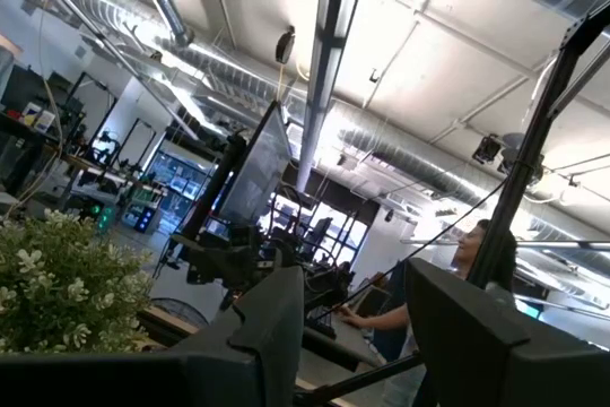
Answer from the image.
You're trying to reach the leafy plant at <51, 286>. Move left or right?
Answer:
Left
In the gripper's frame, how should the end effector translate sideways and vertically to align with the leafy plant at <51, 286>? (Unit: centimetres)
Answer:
Left 23.1 centimetres, then down 10.9 centimetres
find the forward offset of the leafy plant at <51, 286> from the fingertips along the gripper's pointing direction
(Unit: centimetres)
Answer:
Around 16.2 centimetres
